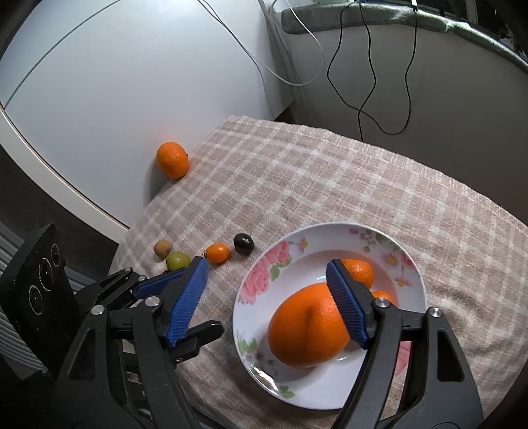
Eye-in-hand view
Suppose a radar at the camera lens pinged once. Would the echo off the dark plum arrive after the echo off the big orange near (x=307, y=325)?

Yes

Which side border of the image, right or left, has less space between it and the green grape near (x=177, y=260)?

Left

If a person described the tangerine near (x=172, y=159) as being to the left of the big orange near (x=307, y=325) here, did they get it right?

Yes

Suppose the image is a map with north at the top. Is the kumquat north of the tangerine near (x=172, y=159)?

No

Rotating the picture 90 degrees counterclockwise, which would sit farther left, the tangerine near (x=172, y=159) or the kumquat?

The tangerine

